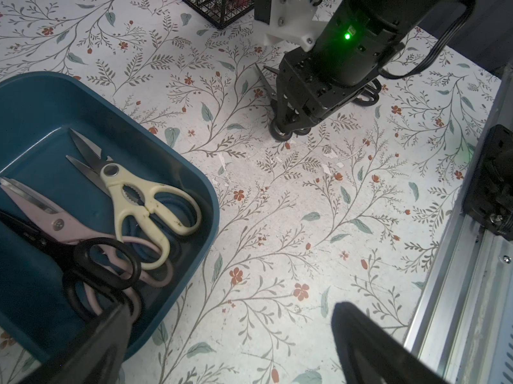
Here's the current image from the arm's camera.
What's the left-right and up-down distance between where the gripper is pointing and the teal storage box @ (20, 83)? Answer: left: 20.1 cm, up: 8.1 cm
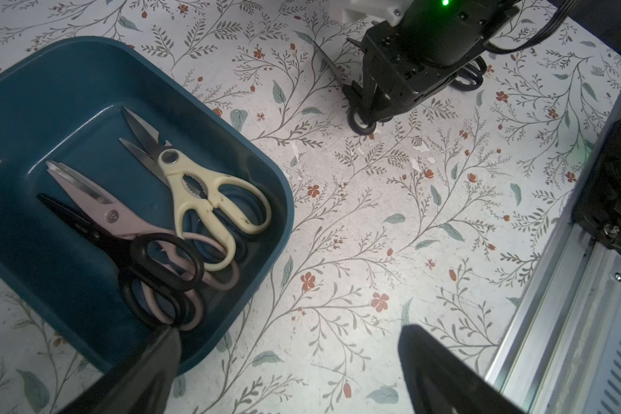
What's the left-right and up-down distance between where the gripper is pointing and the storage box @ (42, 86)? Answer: left: 20.4 cm, up: 8.2 cm
